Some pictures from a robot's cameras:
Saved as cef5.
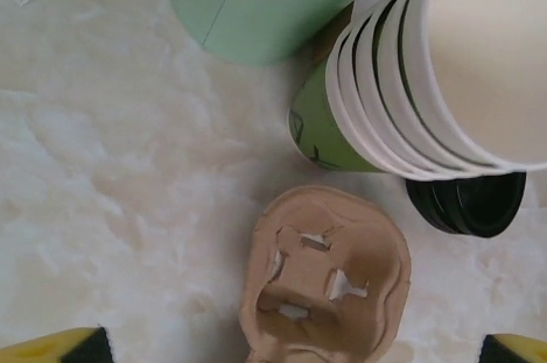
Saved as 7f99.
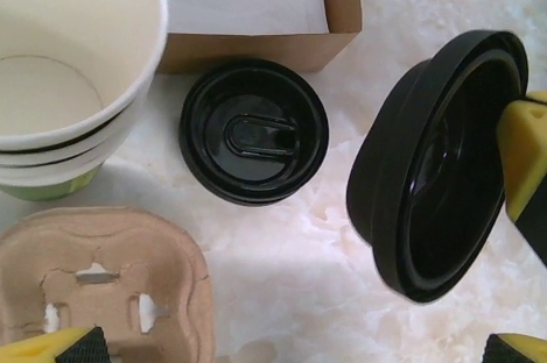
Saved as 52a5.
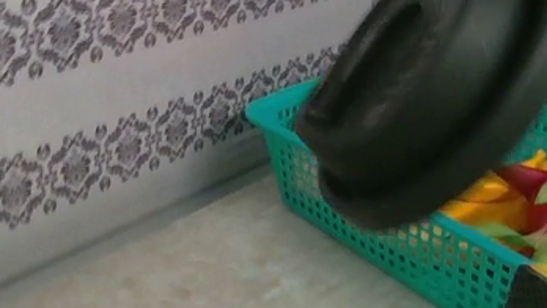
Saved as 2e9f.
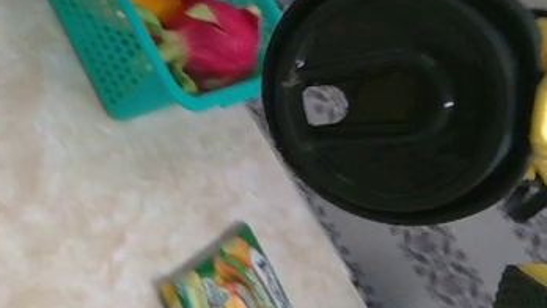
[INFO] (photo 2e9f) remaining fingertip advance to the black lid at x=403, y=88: 3.7 inches
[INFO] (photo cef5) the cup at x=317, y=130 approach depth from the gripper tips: 6.9 inches
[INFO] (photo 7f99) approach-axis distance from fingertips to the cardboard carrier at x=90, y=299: 5.1 inches
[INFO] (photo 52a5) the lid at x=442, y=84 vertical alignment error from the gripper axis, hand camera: up: 0.4 inches
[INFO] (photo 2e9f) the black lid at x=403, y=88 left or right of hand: right
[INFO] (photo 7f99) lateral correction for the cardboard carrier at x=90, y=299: left: 4.4 inches
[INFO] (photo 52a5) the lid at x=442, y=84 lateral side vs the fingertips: right
